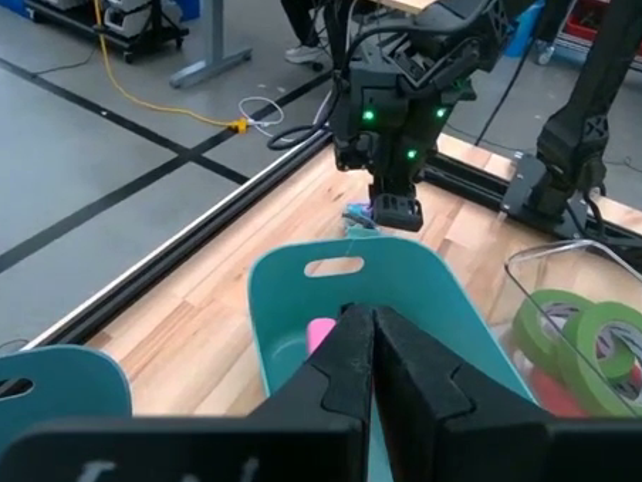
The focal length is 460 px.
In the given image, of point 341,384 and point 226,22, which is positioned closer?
point 341,384

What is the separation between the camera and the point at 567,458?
0.116 feet

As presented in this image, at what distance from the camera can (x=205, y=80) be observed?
2.853m

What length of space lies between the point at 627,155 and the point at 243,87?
247.4cm

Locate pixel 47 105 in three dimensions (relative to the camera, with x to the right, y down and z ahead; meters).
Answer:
(-1.379, -0.681, 2.348)

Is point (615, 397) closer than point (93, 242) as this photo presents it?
Yes

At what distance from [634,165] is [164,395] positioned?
323.2 cm

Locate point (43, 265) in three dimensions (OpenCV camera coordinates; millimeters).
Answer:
(-951, 83, 1588)

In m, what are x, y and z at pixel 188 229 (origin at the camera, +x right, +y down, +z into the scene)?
(-0.163, -0.014, 0.572)

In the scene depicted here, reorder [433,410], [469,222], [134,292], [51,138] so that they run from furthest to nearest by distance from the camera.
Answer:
[51,138]
[469,222]
[134,292]
[433,410]

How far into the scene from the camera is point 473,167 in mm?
778

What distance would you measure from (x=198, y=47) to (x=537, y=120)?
7.840 feet

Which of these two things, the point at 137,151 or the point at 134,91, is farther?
the point at 134,91

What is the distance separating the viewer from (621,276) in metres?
0.646

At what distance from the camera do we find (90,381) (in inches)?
12.91

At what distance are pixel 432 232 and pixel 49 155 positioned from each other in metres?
1.972

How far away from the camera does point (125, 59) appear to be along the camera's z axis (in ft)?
9.445

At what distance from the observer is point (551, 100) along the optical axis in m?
3.433

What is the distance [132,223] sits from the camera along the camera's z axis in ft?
5.917

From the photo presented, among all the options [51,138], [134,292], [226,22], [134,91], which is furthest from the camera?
[226,22]

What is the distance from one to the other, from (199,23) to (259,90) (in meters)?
0.976

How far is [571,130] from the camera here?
1.973ft

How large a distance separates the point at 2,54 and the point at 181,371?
3.034m
